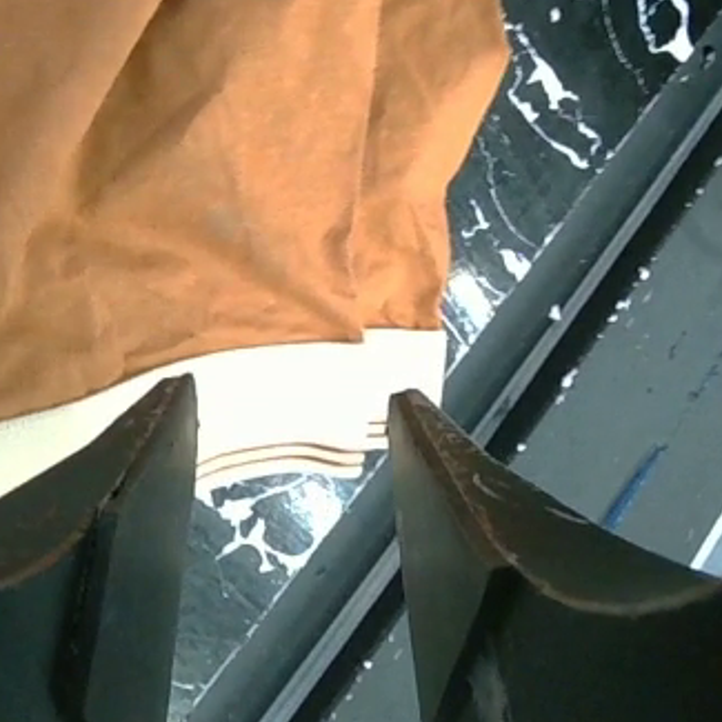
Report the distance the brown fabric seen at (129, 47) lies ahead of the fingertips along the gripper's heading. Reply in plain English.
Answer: Approx. 6.2 centimetres.
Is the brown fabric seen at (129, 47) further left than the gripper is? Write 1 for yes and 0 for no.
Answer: 1
